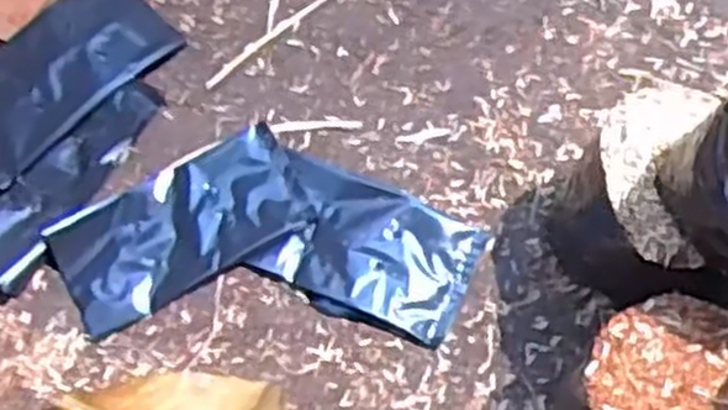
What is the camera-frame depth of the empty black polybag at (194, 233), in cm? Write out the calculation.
Edges: (57, 272), (288, 155)
Actual size across the view ≈ 15.9 cm
Size in pixels = sqrt((288 - 57)^2 + (272 - 155)^2) = 259 px
Focal length ≈ 990 px
Distance = focal length * actual size / size in pixels = 990 * 15.9 / 259 = 60.8 cm
